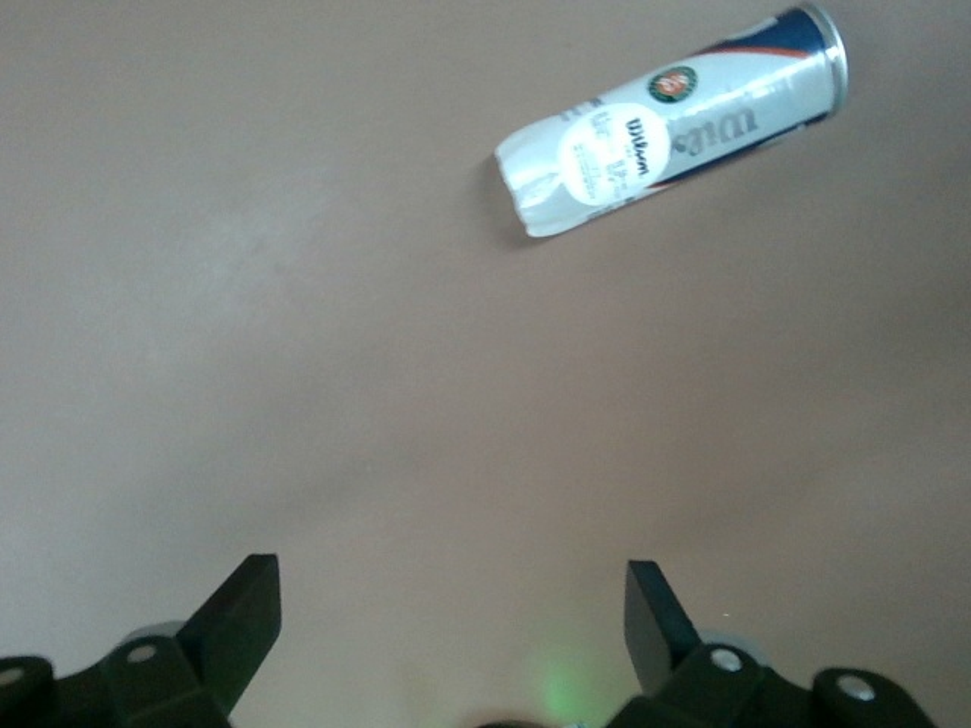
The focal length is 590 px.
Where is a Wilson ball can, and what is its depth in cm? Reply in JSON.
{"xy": [668, 128], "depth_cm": 36.5}
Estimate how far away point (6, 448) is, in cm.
55.1
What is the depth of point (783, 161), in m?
0.437
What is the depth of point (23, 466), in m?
0.557
